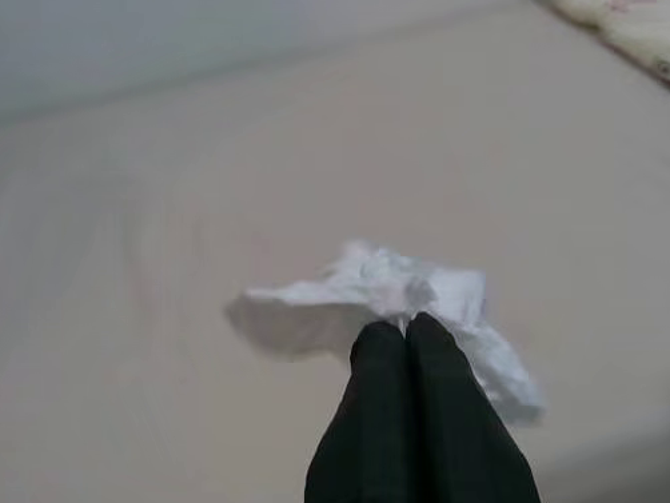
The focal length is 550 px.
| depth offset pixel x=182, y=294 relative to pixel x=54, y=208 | -8.2 inches |
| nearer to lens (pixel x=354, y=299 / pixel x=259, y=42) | Pixel x=354, y=299 |
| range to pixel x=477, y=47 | 33.8 inches |
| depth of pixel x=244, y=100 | 33.7 inches |
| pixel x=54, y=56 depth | 35.7 inches |
